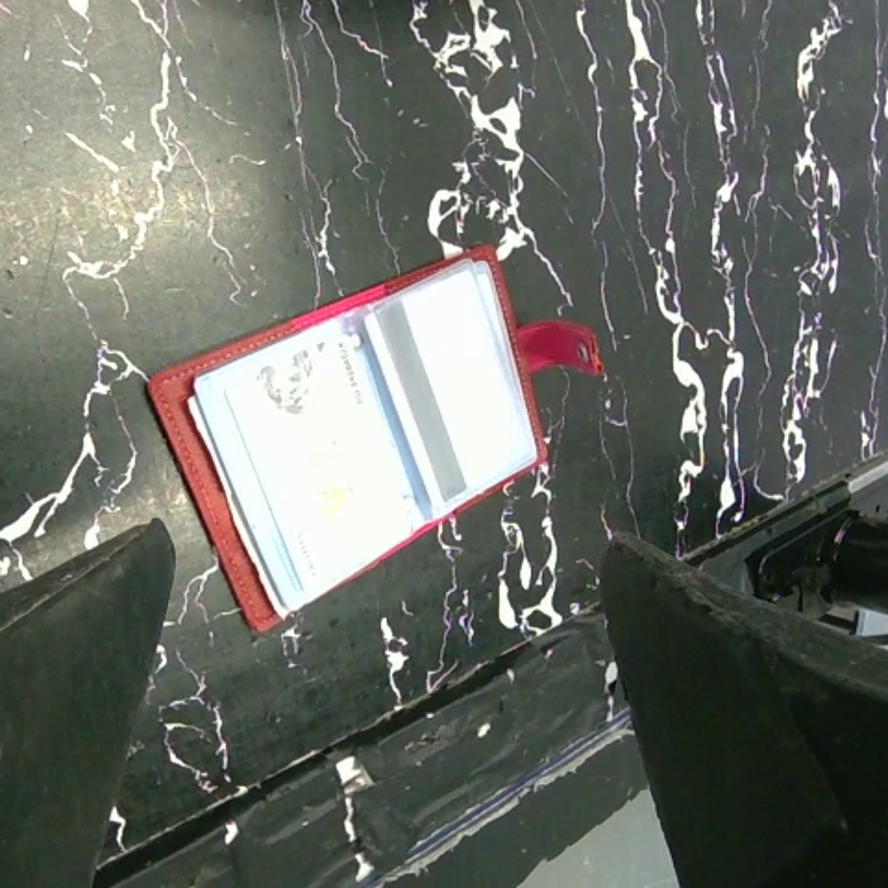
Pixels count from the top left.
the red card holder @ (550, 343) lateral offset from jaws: 7.1cm right
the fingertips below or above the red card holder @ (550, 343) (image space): below
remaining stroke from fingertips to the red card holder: 16.4cm
